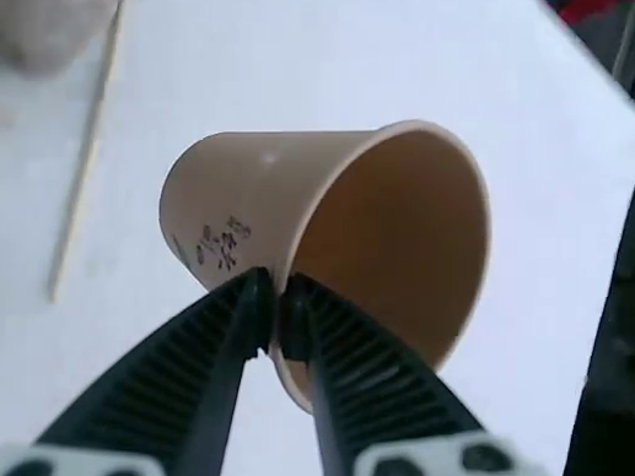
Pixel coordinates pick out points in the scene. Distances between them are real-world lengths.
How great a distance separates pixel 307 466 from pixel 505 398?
184 mm

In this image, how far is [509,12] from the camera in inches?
18.27

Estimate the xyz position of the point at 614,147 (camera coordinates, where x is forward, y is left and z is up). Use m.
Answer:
(0.533, -0.285, 0.087)

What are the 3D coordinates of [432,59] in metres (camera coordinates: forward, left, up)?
(0.423, -0.089, 0.138)

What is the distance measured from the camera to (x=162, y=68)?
32.1cm

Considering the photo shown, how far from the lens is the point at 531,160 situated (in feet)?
1.561

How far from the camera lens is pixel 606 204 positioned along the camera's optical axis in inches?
20.67

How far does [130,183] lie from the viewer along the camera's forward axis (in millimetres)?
312

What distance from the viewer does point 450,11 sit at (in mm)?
432

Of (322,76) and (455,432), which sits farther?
(322,76)

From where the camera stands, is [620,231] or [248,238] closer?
[248,238]

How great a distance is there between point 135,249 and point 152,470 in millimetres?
252

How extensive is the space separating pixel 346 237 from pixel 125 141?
167 millimetres

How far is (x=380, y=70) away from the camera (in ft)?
1.308

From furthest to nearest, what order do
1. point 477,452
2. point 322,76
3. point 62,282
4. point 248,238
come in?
point 322,76, point 62,282, point 248,238, point 477,452

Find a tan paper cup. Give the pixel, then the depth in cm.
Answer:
[326, 232], 21.1 cm

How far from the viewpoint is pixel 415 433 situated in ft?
0.283

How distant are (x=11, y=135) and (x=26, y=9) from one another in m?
0.072
